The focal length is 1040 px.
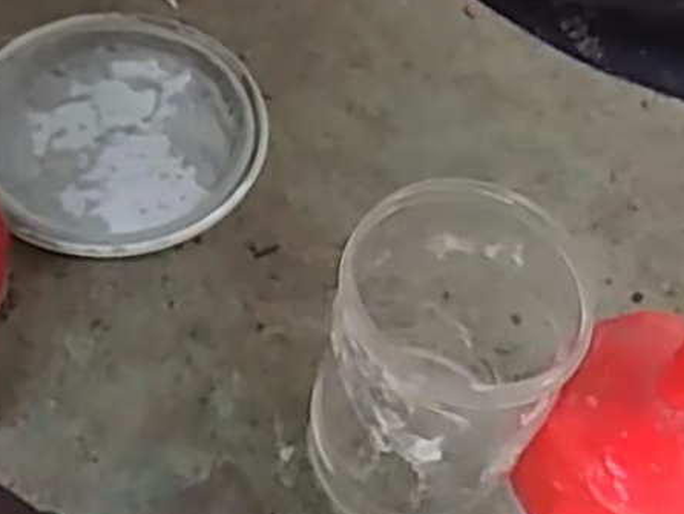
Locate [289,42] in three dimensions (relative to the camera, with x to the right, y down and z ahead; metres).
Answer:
(-0.035, -0.142, 0.677)

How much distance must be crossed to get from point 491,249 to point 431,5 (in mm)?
307

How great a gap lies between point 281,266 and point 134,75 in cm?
16.2

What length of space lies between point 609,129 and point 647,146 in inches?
1.01

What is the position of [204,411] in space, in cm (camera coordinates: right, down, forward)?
(-7.0, 7.7, 52.9)

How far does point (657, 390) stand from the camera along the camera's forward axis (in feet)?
1.532

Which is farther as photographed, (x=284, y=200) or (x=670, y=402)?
(x=284, y=200)

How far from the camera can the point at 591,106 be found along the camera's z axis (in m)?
0.682

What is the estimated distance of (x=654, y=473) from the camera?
1.498ft

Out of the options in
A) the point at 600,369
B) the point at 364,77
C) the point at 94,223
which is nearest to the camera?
the point at 600,369

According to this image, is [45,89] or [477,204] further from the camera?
[45,89]

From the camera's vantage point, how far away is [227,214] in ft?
1.936

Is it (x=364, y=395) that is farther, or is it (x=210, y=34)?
(x=210, y=34)

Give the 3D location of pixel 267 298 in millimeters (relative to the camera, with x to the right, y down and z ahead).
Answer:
(-41, 22, 571)

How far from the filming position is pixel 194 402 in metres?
0.532

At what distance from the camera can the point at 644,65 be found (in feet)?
0.553

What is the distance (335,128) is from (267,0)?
0.407 feet

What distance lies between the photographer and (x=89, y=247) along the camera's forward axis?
558 mm

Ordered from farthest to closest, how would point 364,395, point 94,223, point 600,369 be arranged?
point 94,223, point 600,369, point 364,395

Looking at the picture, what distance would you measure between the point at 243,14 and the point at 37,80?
5.74 inches

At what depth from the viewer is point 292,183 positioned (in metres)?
0.617

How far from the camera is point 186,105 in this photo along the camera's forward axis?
633 millimetres
